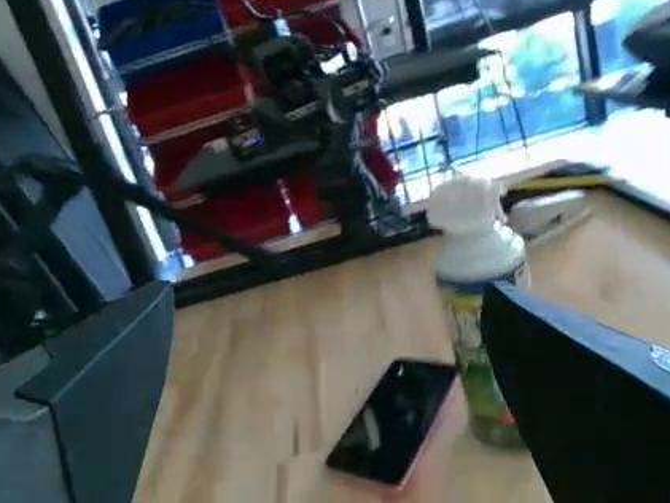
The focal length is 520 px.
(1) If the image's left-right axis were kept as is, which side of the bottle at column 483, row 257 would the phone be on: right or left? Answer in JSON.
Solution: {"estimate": "left"}
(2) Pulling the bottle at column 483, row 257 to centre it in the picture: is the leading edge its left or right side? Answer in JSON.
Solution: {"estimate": "left"}
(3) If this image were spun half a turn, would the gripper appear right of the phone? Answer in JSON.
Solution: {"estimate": "yes"}
